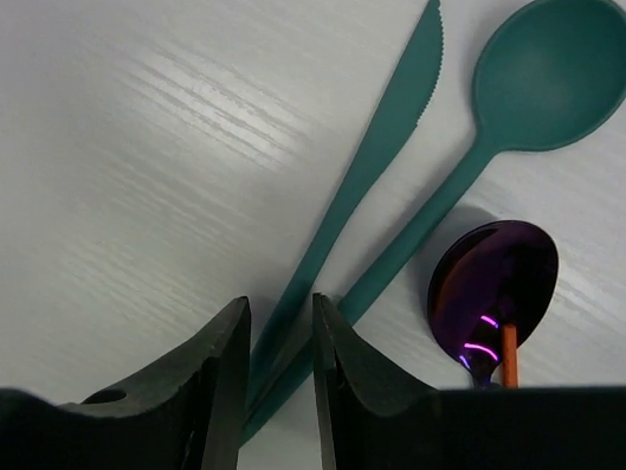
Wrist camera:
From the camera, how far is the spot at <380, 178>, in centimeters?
Approx. 14.7 centimeters
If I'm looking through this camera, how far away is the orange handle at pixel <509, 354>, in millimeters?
Approx. 147 millimeters
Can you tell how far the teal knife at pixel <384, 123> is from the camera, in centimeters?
Approx. 14.4 centimeters
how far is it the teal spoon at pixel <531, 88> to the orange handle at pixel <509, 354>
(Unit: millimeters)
Approx. 80 millimeters
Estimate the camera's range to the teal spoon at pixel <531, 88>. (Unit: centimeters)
Approx. 13.5 centimeters
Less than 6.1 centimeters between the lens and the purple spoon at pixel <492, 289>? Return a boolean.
False
